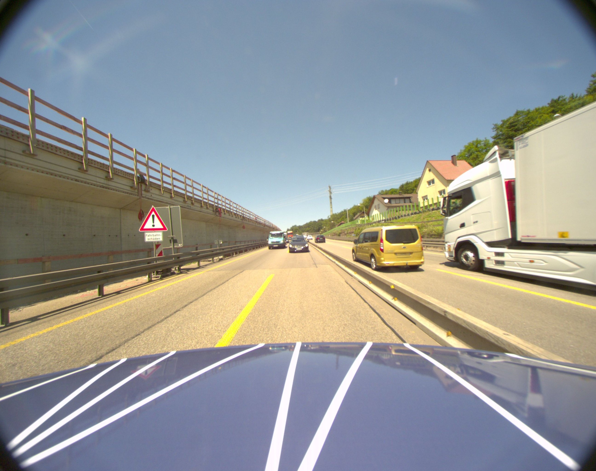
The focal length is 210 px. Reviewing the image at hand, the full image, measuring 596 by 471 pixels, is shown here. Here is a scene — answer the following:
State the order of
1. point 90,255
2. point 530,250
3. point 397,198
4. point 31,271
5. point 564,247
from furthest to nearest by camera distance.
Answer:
point 397,198 > point 90,255 > point 31,271 > point 530,250 > point 564,247

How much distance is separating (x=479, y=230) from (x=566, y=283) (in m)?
2.60

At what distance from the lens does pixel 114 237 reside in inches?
418

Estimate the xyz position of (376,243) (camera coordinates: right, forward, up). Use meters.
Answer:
(3.02, 8.20, -0.23)

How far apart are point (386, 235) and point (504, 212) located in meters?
3.26

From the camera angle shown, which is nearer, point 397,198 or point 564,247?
point 564,247

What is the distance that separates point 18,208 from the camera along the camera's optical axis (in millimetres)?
7038

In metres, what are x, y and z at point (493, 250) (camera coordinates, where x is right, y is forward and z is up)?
(6.37, 6.88, -0.42)

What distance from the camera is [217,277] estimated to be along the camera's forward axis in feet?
29.7

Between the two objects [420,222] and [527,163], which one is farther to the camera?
[420,222]

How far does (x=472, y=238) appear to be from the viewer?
24.1 feet

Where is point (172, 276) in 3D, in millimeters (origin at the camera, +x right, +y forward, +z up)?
(-5790, 9553, -1754)

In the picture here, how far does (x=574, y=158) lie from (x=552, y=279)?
2.78m

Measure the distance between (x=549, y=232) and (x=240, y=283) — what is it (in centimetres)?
878

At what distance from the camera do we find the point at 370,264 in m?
8.87

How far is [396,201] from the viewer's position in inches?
2192

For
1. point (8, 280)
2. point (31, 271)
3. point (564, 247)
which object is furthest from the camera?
point (31, 271)

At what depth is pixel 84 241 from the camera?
9.13m

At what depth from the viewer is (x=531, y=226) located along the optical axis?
17.8 feet

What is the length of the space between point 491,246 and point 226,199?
22.9 meters

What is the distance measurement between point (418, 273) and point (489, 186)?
146 inches

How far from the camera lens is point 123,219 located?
11.2 meters

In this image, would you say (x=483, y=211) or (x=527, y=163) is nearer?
(x=527, y=163)
